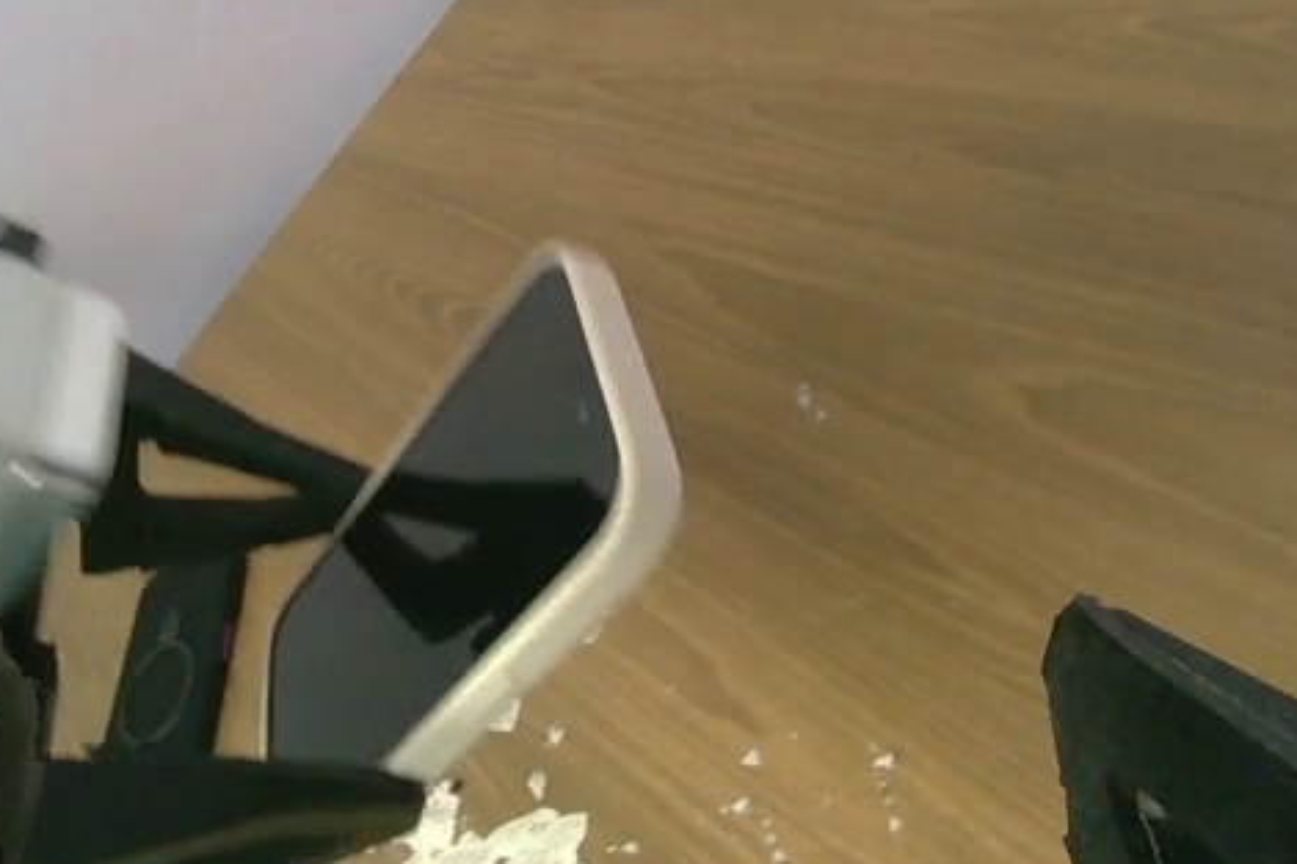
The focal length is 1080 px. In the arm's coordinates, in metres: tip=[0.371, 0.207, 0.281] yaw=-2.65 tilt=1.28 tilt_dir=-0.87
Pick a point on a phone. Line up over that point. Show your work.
Phone: pixel (522, 506)
Spot straight below the gripper: below the picture
Error right in the picture ~ -0.048 m
Error up in the picture ~ 0.070 m
Picture right, in the arm's axes = (cos(yaw), sin(yaw)) = (cos(-2.65), sin(-2.65)) = (-0.882, -0.472)
Picture up, in the arm's axes = (-sin(yaw), cos(yaw)) = (0.472, -0.882)
Move = error right * picture right + error up * picture up = -0.048 * (-0.882, -0.472) + 0.070 * (0.472, -0.882) = (0.075, -0.039) m
New position = tip + move = (0.371, 0.207) + (0.075, -0.039) = (0.446, 0.168) m
Length of the move = sqrt(0.075**2 + (-0.039)**2) = 0.085 m
Lined up before moving (within 0.02 m)? 0.085 >= 0.02, so no
